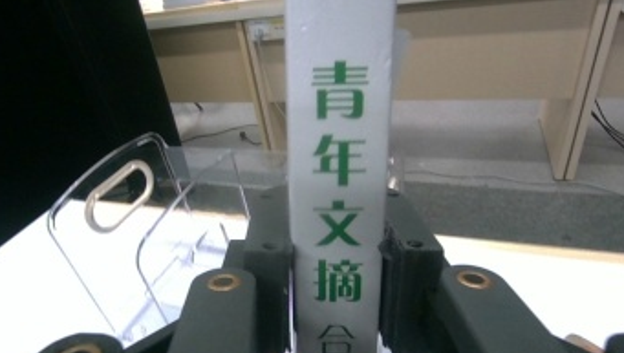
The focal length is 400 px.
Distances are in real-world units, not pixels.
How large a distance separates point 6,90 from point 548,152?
204.7 centimetres

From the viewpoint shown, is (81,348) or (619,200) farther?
(619,200)

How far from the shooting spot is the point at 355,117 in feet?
0.250

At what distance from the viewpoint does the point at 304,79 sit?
0.074 meters

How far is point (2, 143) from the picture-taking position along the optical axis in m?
1.225

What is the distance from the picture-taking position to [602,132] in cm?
181.6

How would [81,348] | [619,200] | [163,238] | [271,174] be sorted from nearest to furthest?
1. [81,348]
2. [271,174]
3. [163,238]
4. [619,200]

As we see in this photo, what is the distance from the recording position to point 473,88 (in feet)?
4.787

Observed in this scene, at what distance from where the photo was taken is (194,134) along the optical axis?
93.14 inches

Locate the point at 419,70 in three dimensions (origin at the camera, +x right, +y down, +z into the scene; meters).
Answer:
(0.388, -0.383, 1.474)

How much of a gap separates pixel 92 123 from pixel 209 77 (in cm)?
52.9

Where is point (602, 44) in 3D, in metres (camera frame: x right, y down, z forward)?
(0.882, -0.400, 1.266)

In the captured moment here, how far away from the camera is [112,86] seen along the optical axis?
143.3 cm

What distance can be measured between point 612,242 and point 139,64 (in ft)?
5.455

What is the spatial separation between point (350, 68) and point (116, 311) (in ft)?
1.313

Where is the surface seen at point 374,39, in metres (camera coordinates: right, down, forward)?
(0.011, -0.024, 0.072)

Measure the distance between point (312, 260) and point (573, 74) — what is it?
61.56 inches

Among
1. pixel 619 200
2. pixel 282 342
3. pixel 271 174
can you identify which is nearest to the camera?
pixel 282 342

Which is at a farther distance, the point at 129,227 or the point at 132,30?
the point at 132,30

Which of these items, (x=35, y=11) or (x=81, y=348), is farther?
(x=35, y=11)

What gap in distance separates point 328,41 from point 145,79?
59.89 inches

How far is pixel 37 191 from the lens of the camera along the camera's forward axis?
135.9cm

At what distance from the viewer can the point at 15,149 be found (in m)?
1.269
